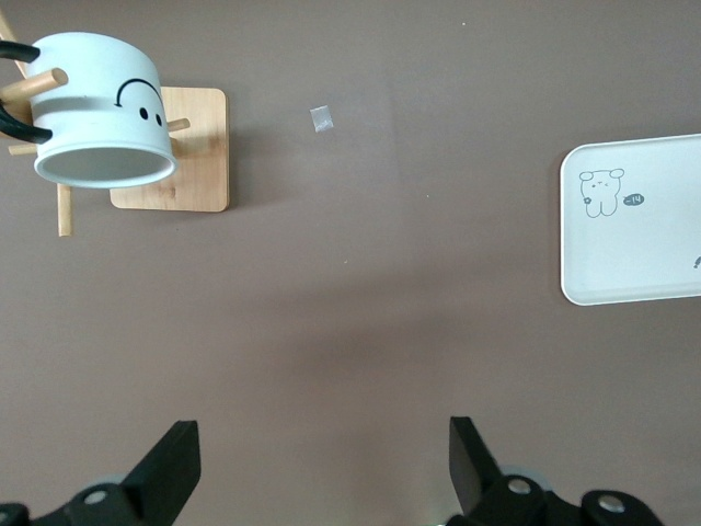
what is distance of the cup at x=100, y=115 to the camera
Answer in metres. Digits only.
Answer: 0.288
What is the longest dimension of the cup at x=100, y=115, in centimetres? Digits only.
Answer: 12.0
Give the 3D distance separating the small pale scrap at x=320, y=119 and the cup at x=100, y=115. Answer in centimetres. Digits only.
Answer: 31.6
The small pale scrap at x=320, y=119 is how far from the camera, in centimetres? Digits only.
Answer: 56.1
